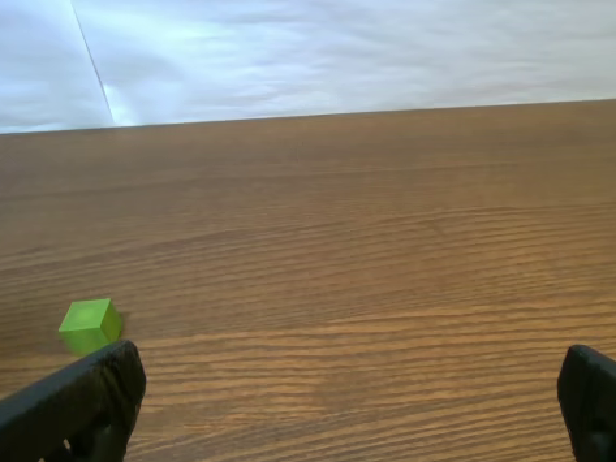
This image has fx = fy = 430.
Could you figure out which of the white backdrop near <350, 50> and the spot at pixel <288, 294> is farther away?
white backdrop near <350, 50>

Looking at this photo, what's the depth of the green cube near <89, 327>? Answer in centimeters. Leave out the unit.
30.0

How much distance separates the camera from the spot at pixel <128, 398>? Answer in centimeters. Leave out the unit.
9.7

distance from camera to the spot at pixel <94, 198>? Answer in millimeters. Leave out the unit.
469

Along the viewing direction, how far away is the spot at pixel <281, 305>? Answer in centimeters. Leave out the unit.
32.9

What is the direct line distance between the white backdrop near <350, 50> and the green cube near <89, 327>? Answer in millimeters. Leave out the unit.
448

